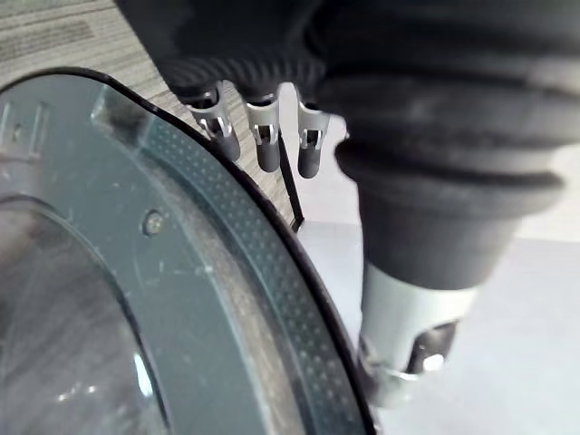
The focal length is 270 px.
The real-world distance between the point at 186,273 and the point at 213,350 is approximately 19 millimeters.
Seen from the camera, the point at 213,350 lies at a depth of 61 millimeters.
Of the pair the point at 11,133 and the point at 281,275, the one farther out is the point at 11,133.
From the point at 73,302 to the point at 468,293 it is 110 millimeters.
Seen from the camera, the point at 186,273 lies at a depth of 66 millimeters.
